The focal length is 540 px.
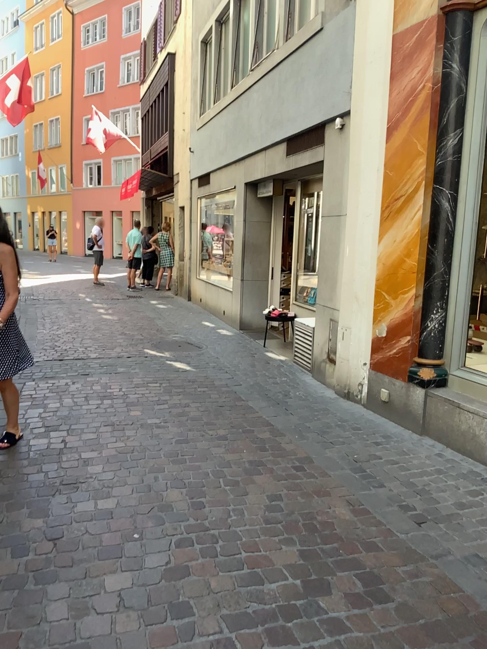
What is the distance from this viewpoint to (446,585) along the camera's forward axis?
89.6 inches

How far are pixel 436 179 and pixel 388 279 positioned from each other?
81 centimetres

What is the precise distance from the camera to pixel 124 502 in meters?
2.84

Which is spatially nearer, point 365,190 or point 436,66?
point 436,66

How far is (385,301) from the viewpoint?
430 centimetres

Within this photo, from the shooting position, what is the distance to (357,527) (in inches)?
106

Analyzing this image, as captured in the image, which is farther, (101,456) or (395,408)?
(395,408)

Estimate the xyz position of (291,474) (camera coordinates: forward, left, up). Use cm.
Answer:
(330, -29, -92)

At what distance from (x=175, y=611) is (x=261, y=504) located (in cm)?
93

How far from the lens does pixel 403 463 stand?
11.5 feet

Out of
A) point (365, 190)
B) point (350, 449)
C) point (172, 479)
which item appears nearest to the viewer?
point (172, 479)

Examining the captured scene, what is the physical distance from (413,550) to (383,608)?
1.63 feet

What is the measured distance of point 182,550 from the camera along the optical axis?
2.42 m

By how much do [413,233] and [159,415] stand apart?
94.5 inches

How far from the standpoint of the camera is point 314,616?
2.04 meters

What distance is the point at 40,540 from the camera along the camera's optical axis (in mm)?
2480

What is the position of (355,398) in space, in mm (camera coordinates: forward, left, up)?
(4875, -996, -680)

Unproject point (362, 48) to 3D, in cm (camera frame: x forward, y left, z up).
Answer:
(446, -97, 226)

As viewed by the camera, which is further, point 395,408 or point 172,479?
point 395,408

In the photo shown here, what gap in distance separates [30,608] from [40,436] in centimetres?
178

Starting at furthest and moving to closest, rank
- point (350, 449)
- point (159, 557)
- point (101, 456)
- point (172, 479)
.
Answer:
point (350, 449), point (101, 456), point (172, 479), point (159, 557)

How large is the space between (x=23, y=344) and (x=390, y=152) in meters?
3.02

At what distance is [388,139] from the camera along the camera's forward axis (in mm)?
4188
